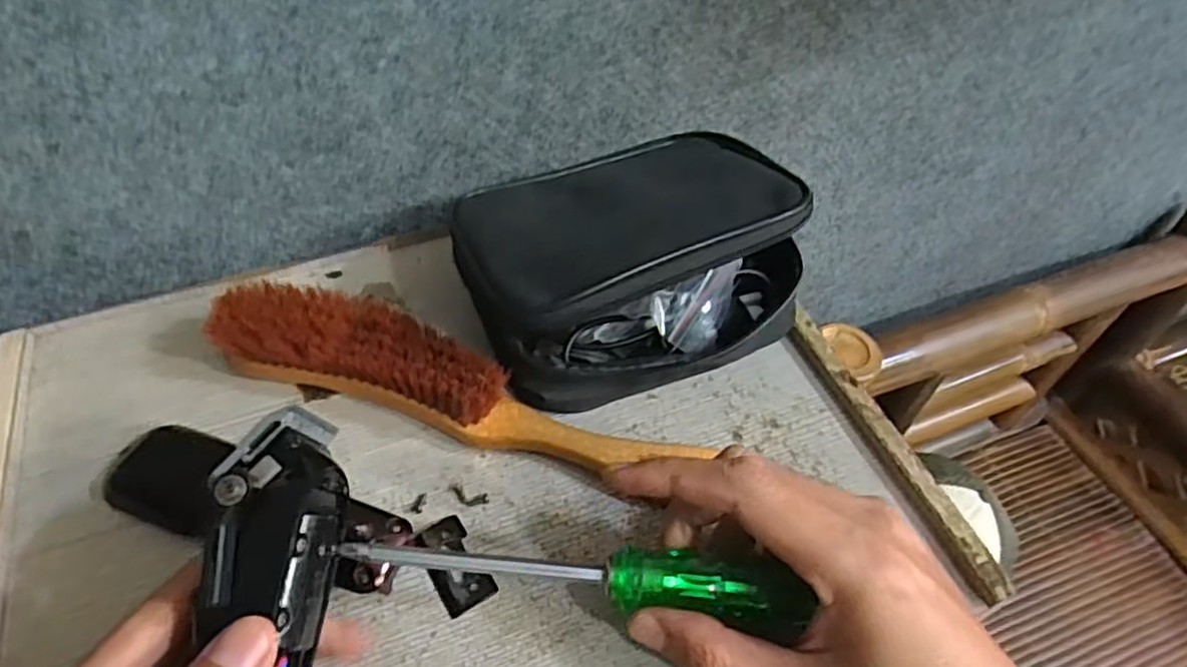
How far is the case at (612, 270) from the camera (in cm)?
35.9
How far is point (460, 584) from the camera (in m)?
0.296
